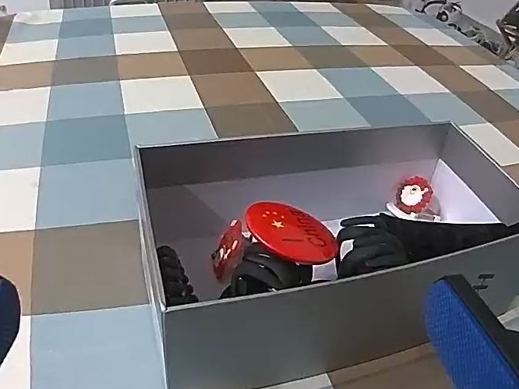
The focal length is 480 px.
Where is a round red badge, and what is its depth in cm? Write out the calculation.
Position in the image: (284, 230)
Endpoints: (246, 211), (336, 256)
Apparent size = sqrt((336 - 246)^2 + (256 - 211)^2) = 101 px
True size: about 4.2 cm
Distance = focal length * true size / apparent size = 480 * 4.2 / 101 = 20.0 cm
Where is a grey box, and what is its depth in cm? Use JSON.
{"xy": [219, 346], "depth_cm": 16.0}
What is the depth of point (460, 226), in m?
0.21
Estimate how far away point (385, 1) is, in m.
2.35
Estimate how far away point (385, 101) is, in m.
0.42
